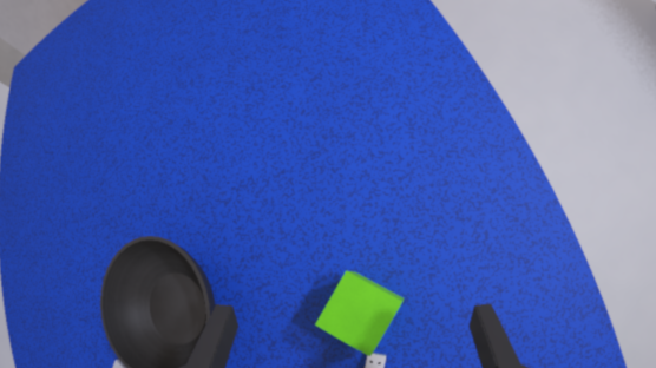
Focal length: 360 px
Q1. In this photo, does the bowl @ column 155, row 304 lie less than 13 cm from the point the shot was taken from?
A) No
B) Yes
A1. A)

Q2. Which is farther out, the cube @ column 359, row 311 or point column 589, row 237?
A) the cube @ column 359, row 311
B) point column 589, row 237
A2. B)

Q3. Could you figure out which of point column 562, row 131 and point column 336, row 234 is farther away?
A) point column 562, row 131
B) point column 336, row 234
A3. A)

Q4. i need the depth for point column 276, row 232
A) 42 cm
B) 26 cm
A4. B)

Q5. Tell me how far into the scene point column 476, row 254 sits, measured from the camera.
A) 108 cm
B) 22 cm
C) 49 cm
A5. B)

